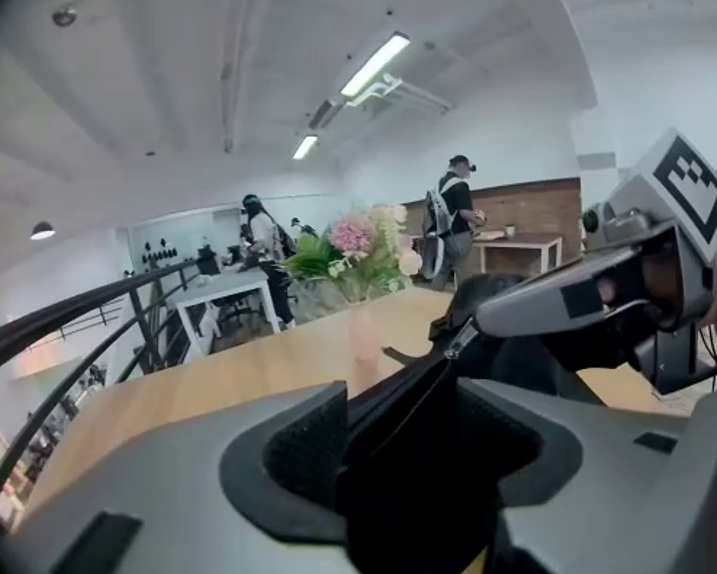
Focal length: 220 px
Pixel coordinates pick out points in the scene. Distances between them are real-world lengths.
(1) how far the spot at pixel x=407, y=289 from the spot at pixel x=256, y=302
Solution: 3.23 m.
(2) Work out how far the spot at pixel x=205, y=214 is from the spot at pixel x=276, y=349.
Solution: 5.66 m.
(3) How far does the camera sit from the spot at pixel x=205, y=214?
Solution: 4.67 m.
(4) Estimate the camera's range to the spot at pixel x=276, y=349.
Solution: 0.57 m.
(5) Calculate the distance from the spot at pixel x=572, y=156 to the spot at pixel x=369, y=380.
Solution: 2.85 m.
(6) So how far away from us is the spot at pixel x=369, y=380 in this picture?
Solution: 0.39 m.
